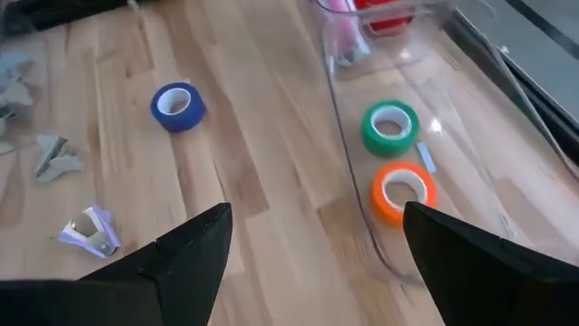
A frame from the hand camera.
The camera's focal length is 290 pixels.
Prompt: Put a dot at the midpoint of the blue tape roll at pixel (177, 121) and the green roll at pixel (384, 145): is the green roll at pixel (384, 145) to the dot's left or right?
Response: right

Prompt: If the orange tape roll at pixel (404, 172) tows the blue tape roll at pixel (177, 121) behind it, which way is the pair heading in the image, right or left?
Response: right

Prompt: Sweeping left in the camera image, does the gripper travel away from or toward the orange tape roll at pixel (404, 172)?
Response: away from

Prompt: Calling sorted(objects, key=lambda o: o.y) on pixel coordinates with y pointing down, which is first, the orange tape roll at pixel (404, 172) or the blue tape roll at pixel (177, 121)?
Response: the blue tape roll

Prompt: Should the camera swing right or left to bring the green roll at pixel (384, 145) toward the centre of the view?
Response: right

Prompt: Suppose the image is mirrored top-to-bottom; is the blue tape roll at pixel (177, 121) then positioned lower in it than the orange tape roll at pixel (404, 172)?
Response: yes

